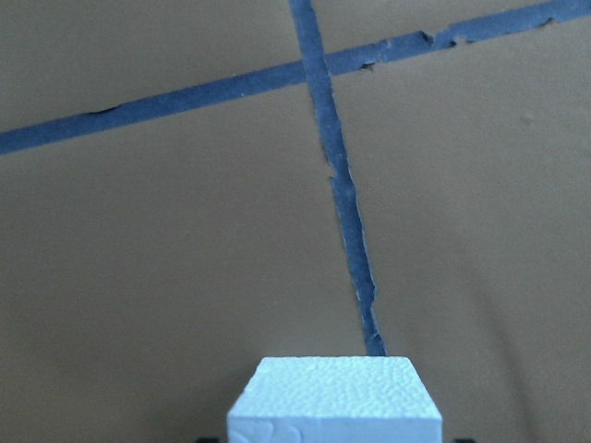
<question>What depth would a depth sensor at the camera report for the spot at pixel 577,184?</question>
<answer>Around 17.4 cm</answer>
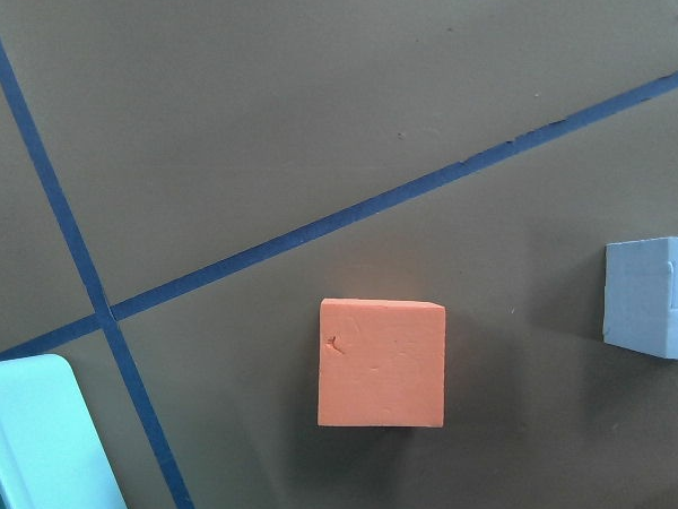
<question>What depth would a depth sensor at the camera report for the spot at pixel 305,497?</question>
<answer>Around 31.6 cm</answer>
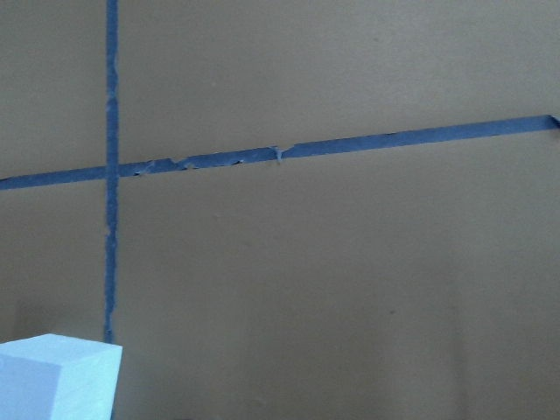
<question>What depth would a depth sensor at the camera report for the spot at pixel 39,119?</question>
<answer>Around 32.3 cm</answer>
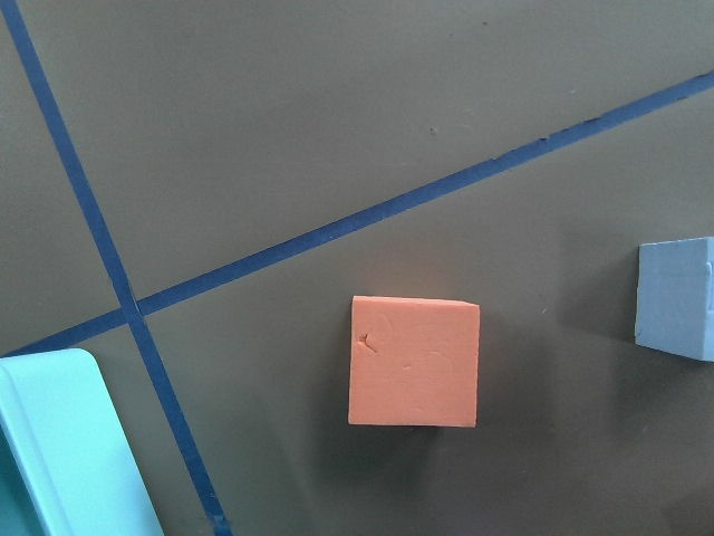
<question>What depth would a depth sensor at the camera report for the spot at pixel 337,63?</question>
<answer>Around 31.2 cm</answer>
